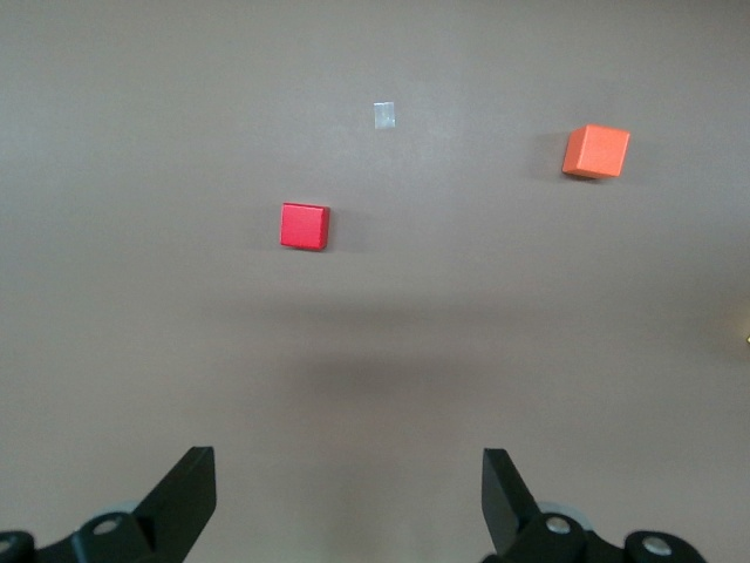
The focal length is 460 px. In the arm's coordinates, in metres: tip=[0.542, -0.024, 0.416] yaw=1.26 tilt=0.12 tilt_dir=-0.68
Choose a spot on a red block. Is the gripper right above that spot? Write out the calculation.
Red block: at (306, 226)
Where the gripper would land: (384, 269)
Error right in the picture: about -0.087 m
Error up in the picture: about 0.059 m
Picture right, in the arm's axes = (cos(yaw), sin(yaw)) = (cos(1.26), sin(1.26)) = (0.306, 0.952)
Picture up, in the arm's axes = (-sin(yaw), cos(yaw)) = (-0.952, 0.306)
Move = error right * picture right + error up * picture up = -0.087 * (0.306, 0.952) + 0.059 * (-0.952, 0.306) = (-0.083, -0.065) m
New position = tip + move = (0.542, -0.024) + (-0.083, -0.065) = (0.459, -0.089) m
Length of the move = sqrt((-0.083)^2 + (-0.065)^2) = 0.105 m
Lined up (within 0.02 m)? 0.105 >= 0.02, so no
